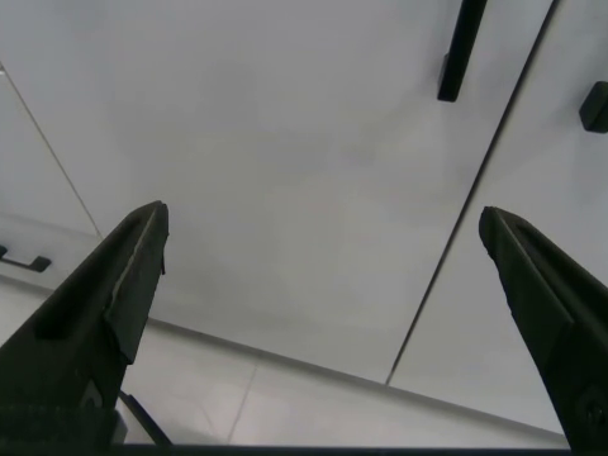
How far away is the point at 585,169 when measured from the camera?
0.263m

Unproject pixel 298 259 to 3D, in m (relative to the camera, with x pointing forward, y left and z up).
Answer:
(0.447, 0.006, -0.033)

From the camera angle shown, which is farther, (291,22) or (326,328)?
(326,328)

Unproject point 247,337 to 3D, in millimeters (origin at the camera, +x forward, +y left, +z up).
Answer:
(643, 88, -170)

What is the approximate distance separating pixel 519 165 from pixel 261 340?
0.466 m

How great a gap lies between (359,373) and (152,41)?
0.505 metres

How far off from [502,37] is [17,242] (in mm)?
691

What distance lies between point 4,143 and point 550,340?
515 mm

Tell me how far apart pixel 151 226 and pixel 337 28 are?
0.630 feet

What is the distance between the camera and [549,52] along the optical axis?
0.737 feet

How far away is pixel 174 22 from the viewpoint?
272mm

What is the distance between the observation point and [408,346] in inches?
19.81

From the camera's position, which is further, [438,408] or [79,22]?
[438,408]

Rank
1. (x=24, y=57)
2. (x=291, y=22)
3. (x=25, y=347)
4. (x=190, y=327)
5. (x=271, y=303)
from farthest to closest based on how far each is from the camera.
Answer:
(x=190, y=327) → (x=271, y=303) → (x=24, y=57) → (x=291, y=22) → (x=25, y=347)

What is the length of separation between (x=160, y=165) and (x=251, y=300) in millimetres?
235

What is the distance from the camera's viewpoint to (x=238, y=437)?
2.141ft

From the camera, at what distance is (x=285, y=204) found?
1.265 ft

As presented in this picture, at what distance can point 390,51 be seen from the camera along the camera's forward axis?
25.0 centimetres

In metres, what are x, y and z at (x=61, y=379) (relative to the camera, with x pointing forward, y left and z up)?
(0.067, 0.040, -0.025)

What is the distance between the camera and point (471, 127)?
0.884 ft

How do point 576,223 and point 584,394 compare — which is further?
point 576,223

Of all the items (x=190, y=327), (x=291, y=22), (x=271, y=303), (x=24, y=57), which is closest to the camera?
(x=291, y=22)

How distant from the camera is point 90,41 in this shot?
301mm
